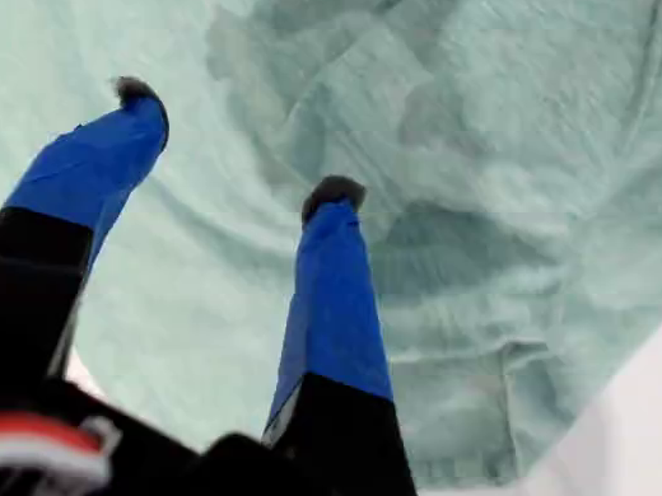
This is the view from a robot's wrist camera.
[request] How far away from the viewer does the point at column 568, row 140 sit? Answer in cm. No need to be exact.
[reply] 16
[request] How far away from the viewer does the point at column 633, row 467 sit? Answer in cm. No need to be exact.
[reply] 20
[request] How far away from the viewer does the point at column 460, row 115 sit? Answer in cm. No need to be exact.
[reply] 17
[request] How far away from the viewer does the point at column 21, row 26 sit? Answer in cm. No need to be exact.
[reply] 22
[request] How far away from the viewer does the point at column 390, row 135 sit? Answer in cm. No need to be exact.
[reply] 18
